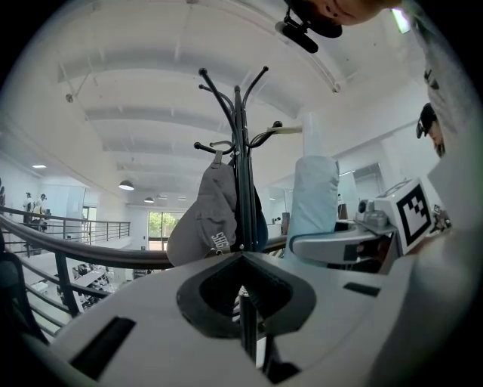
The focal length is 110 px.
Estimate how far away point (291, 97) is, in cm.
199.7
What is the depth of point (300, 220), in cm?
13.2
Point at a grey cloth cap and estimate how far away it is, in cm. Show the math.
Location: (207, 227)
Endpoints: (191, 205), (235, 229)
Apparent span = sqrt((235 - 191)^2 + (229 - 205)^2) = 50 px
Real span ≈ 9.6 cm
Distance = focal length * real span / apparent span = 110 * 9.6 / 50 = 21.1 cm
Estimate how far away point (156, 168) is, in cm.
424.2
